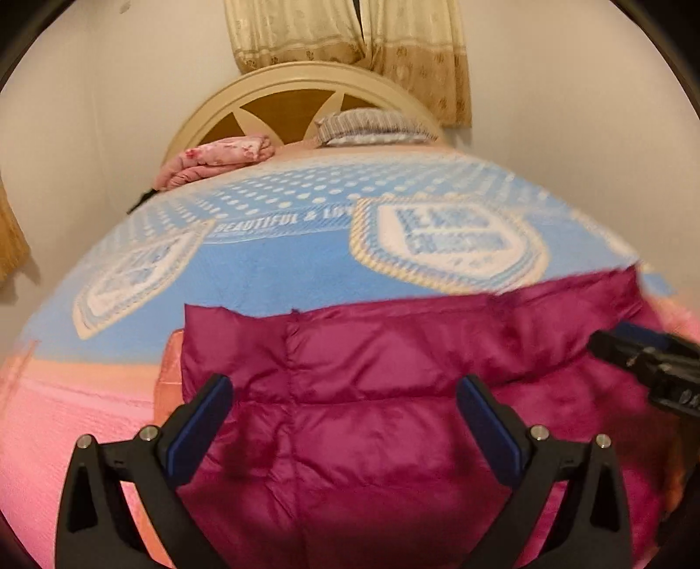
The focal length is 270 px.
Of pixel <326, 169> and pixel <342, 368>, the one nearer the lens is pixel <342, 368>.
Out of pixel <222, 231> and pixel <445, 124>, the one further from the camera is pixel <445, 124>.
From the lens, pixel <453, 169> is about 72.1 centimeters away.
